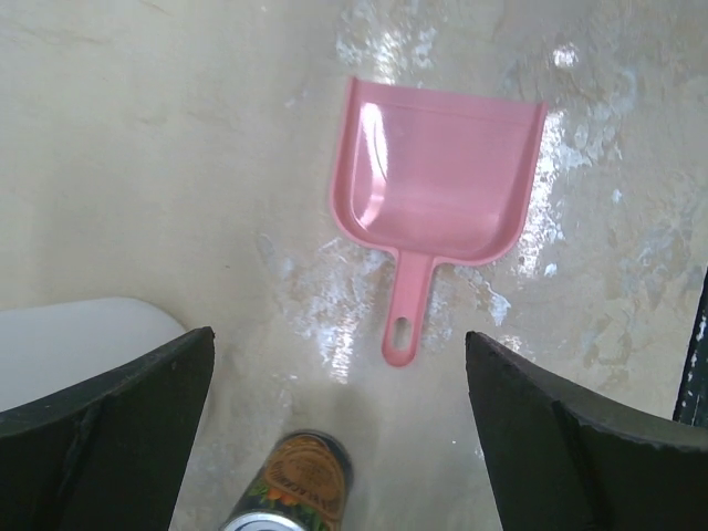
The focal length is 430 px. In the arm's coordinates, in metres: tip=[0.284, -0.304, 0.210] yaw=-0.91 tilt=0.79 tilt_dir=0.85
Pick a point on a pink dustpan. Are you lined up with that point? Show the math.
Pink dustpan: pixel (436, 166)
Where the gripper would land if it went straight down: (391, 284)
Gap right in the image ≈ 0.033 m
Gap up in the image ≈ 0.090 m
Image right, in the arm's axes = (cos(yaw), sin(yaw)) = (cos(-0.91), sin(-0.91)) = (0.614, -0.790)
Image up, in the arm's axes = (-sin(yaw), cos(yaw)) = (0.790, 0.614)
Move = gap right · image right + gap up · image up = 0.033 · (0.614, -0.790) + 0.090 · (0.790, 0.614) = (0.091, 0.029) m
Target = tip + move = (0.284, -0.304) + (0.091, 0.029) = (0.375, -0.275) m
Distance to move = √(0.091² + 0.029²) = 0.096 m
Lined up (within 0.02 m)? 0.096 ≥ 0.02, so no
